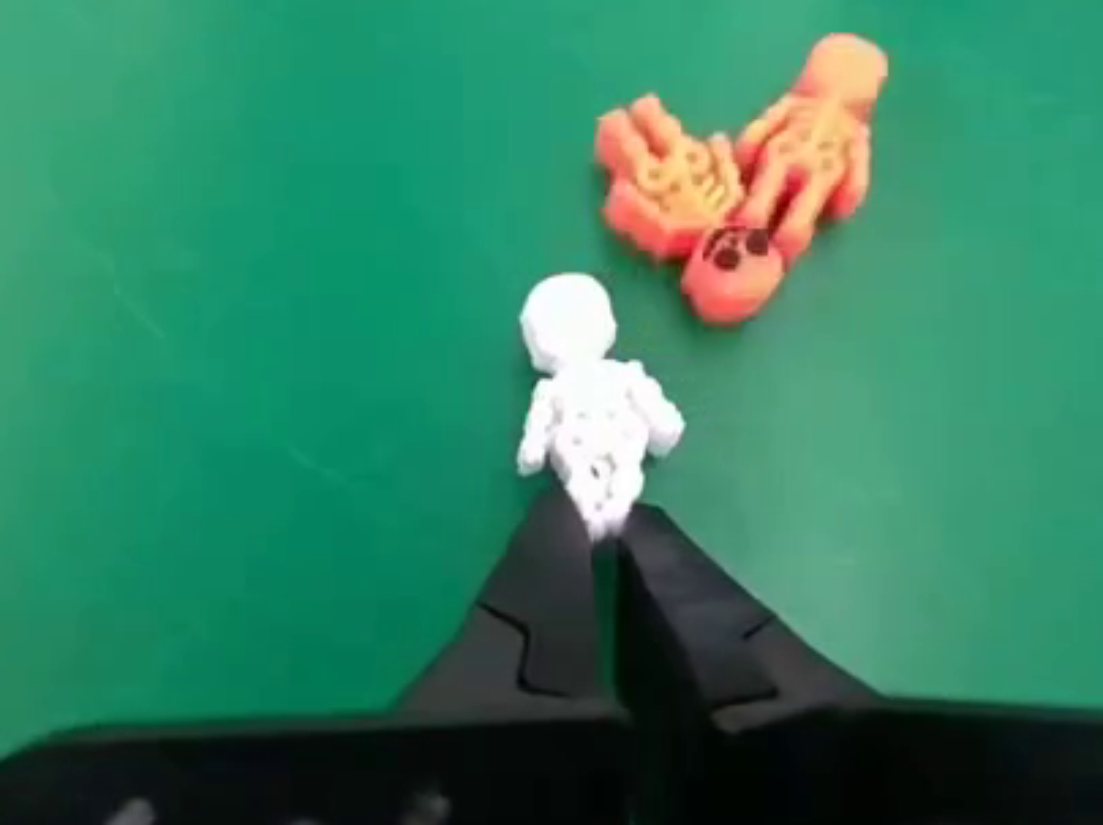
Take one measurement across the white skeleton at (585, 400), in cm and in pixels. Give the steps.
True size ≈ 1.9 cm
Endpoints: (521, 440), (642, 366)
Size in pixels = √((642 - 521)² + (440 - 366)²) = 142 px
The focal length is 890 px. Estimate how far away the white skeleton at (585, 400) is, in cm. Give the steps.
Distance from the camera = focal length × true size / size in pixels = 890 × 1.9 / 142 = 11.9 cm
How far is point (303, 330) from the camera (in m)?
0.132
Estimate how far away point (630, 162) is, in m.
0.132
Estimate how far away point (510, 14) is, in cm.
15.2
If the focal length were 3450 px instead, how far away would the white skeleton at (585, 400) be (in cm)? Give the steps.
Distance from the camera = focal length × true size / size in pixels = 3450 × 1.9 / 142 = 46.2 cm
